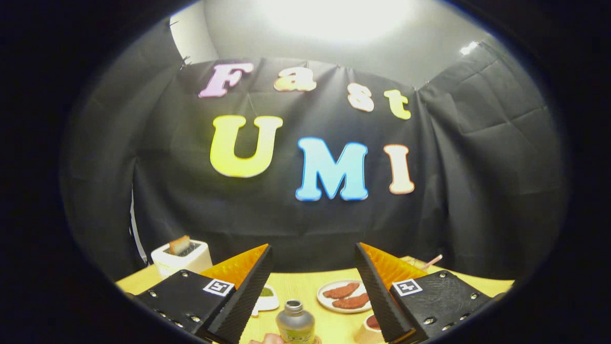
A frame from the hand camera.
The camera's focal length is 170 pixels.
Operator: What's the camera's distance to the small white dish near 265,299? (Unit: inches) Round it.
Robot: 13in
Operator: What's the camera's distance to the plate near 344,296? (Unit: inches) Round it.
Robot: 14in
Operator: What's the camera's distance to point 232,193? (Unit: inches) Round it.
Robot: 23in
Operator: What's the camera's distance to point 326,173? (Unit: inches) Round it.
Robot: 26in
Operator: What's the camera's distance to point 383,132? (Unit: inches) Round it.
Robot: 32in
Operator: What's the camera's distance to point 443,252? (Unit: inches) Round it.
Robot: 22in
